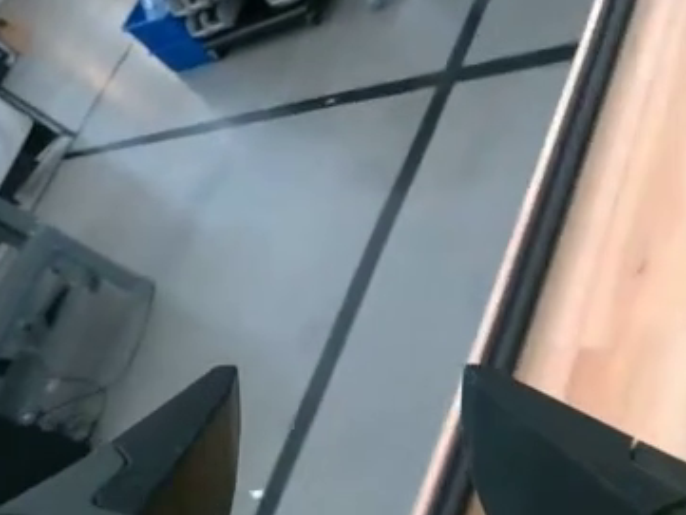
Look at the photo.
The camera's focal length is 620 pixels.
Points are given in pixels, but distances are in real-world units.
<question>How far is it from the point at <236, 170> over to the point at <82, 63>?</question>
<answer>2.94 metres</answer>
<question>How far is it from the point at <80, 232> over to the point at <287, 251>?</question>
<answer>1.93 metres</answer>
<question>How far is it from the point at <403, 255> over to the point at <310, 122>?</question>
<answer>0.96 metres</answer>
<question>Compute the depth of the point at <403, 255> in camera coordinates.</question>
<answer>1.82 metres</answer>
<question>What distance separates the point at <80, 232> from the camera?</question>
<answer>3.56 metres</answer>
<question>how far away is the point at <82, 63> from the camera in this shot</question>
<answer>4.89 metres</answer>
